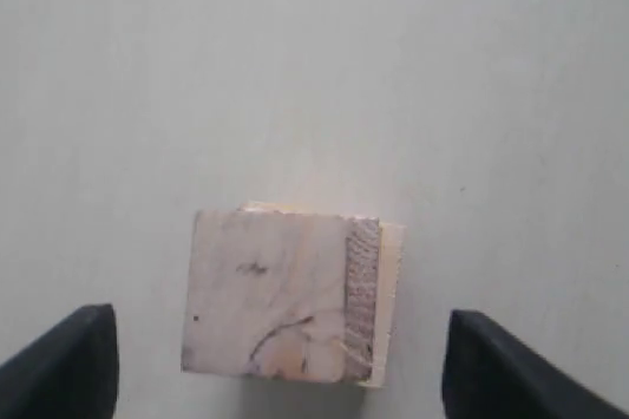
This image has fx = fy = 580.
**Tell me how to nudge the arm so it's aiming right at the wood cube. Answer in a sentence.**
Move the gripper 0.1 centimetres right and 0.4 centimetres up.

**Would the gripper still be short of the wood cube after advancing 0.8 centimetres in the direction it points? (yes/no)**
yes

